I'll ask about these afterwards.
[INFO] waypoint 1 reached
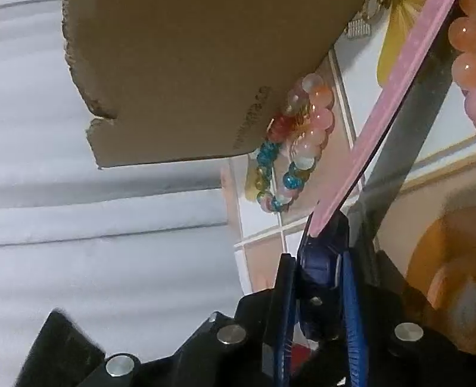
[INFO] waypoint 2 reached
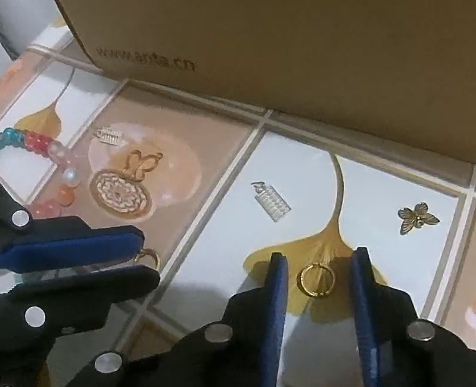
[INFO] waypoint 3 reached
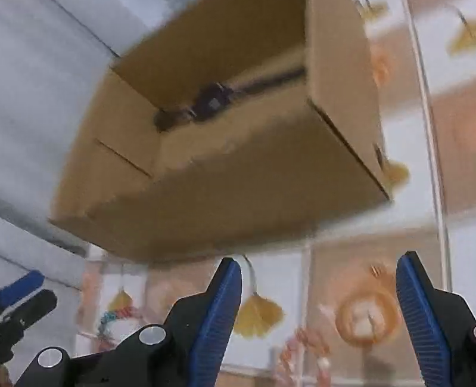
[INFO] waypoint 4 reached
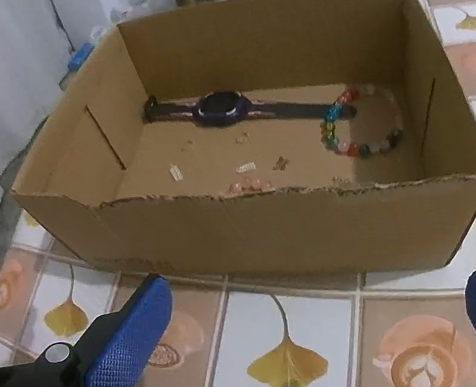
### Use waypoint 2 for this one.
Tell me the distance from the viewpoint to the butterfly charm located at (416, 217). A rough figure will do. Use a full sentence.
From where the picture was taken, the butterfly charm located at (416, 217) is about 5 inches away.

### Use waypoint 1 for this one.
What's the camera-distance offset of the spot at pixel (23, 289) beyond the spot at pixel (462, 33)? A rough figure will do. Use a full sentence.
Along the optical axis, the spot at pixel (23, 289) is offset behind the spot at pixel (462, 33) by 40 inches.

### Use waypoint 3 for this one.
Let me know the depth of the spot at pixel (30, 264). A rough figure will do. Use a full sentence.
The distance between the camera and the spot at pixel (30, 264) comes out to 48 inches.

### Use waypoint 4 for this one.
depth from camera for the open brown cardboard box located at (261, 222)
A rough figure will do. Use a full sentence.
From where the picture was taken, the open brown cardboard box located at (261, 222) is about 8 inches away.

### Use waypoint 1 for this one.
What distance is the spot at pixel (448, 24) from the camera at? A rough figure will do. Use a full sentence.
The camera depth at the spot at pixel (448, 24) is 3 inches.

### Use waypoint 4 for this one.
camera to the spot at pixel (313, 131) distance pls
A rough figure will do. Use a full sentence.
The distance between the lens and the spot at pixel (313, 131) is 13 inches.

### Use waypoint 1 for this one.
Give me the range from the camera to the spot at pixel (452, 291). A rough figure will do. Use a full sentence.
The camera is separated from the spot at pixel (452, 291) by 4 inches.

